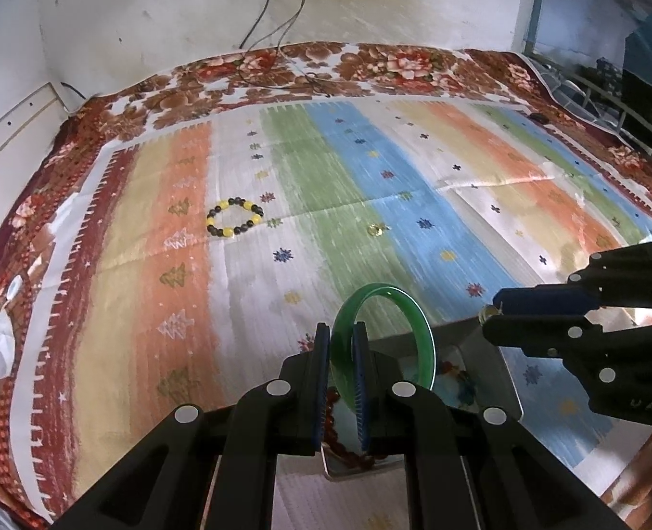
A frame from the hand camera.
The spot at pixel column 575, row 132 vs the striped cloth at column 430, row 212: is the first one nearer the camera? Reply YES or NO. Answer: NO
